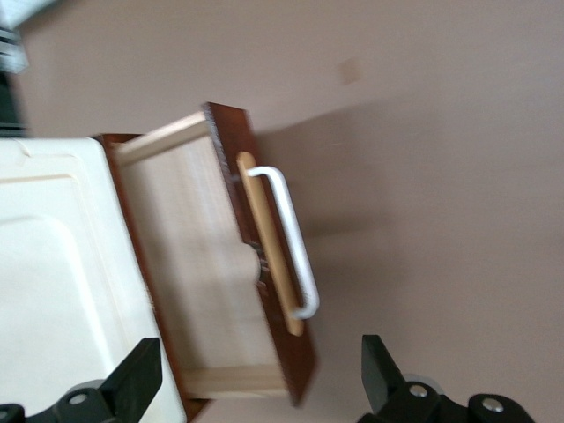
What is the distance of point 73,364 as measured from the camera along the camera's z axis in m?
0.30

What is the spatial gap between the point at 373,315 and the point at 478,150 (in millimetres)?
265

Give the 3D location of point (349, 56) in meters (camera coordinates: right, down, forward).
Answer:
(0.083, -0.205, 0.437)

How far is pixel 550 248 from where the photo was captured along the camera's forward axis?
400 mm

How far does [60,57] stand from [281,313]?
2.046 feet

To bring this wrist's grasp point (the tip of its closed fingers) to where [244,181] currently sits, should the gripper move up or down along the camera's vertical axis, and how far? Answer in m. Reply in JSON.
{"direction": "up", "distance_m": 0.090}

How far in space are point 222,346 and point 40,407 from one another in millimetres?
211

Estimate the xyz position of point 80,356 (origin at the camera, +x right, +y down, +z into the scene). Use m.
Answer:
(-0.187, 0.128, 0.310)

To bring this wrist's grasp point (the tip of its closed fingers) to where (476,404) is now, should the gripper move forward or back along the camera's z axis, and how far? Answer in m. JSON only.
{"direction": "back", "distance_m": 0.065}

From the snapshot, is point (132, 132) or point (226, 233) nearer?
point (226, 233)

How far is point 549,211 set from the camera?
392 mm

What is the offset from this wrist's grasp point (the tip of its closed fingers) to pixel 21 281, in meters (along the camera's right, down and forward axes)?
(-0.205, 0.002, 0.117)

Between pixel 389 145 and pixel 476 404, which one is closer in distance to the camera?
pixel 476 404

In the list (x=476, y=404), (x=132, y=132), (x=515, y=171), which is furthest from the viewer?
(x=132, y=132)

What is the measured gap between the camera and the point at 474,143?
40.5 centimetres

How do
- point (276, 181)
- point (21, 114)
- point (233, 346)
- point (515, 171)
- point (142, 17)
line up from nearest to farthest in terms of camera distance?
1. point (276, 181)
2. point (515, 171)
3. point (233, 346)
4. point (142, 17)
5. point (21, 114)

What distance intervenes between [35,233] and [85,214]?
0.165 feet

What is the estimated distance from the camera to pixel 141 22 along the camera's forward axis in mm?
544

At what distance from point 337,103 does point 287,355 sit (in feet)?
1.06

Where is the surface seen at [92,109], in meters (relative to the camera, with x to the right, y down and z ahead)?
(-0.352, -0.196, 0.624)

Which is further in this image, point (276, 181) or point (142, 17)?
point (142, 17)

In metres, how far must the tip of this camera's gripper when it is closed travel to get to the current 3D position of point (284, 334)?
0.23

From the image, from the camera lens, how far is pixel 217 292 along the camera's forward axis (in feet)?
1.45

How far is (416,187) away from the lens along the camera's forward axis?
441 millimetres

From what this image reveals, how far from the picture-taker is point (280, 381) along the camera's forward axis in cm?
39.5

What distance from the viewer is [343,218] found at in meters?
0.49

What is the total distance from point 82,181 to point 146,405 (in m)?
0.28
